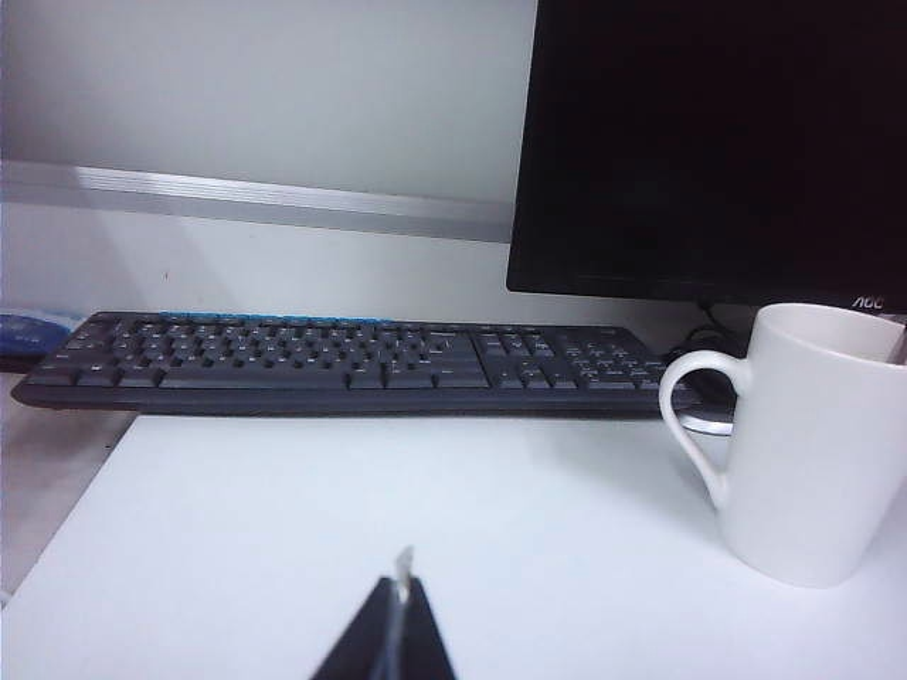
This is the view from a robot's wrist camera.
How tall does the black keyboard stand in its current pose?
2.6cm
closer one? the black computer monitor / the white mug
the white mug
